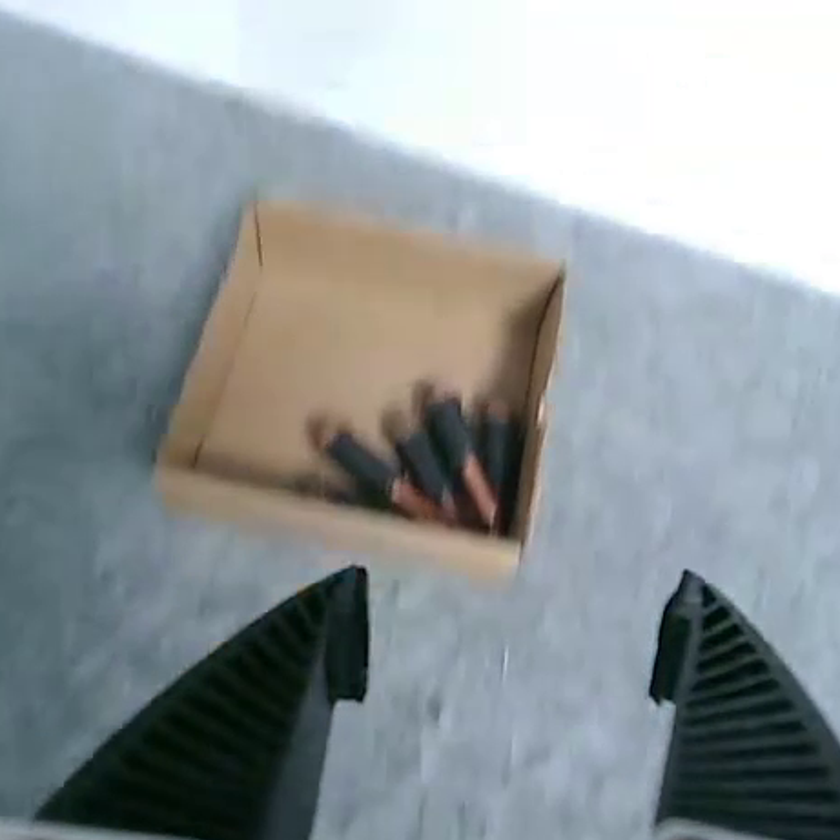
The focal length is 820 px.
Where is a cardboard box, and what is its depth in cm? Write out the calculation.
Pixel: (338, 310)
Edge pixels: (332, 546), (404, 229)
Apparent size = √((404 − 332)² + (546 − 229)²) = 325 px
Actual size ≈ 15.1 cm
Depth = focal length × actual size ÷ apparent size = 820 × 15.1 ÷ 325 = 38.1 cm
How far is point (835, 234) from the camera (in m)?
0.42
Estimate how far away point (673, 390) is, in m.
0.42
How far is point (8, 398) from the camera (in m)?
0.39
